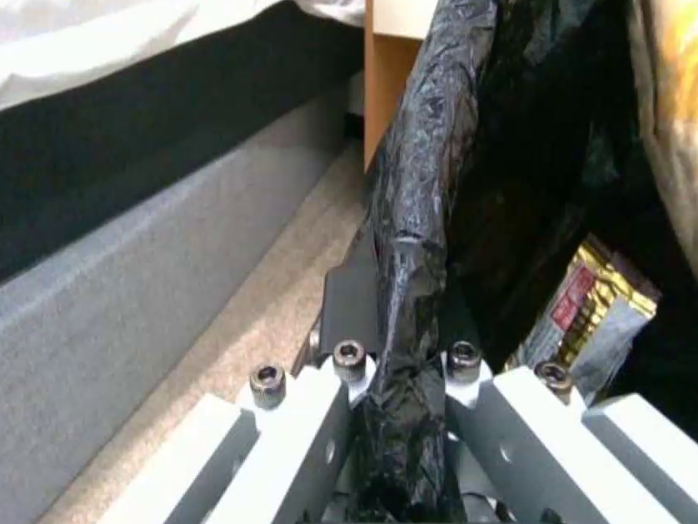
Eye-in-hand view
Is it the flat gold-and-dark bar wrapper at pixel (x=591, y=323) or point (x=331, y=228) that's closer to the camera?
The flat gold-and-dark bar wrapper at pixel (x=591, y=323)
Which is closer: point (x=462, y=49), point (x=137, y=195)?
Point (x=462, y=49)
Could you check if point (x=287, y=350) is closer to the camera than 40 cm?
Nope
What's the depth to point (x=132, y=426)? In centimeters, please. No need to be exact.
50 cm
please estimate depth for point (x=20, y=92)
In centimeters, please. No need to be exact.
30 cm
If I drew a straight line from point (x=35, y=17) to the flat gold-and-dark bar wrapper at pixel (x=591, y=323), how long would it be? In centimeters, please. No need to be exact.
41 cm
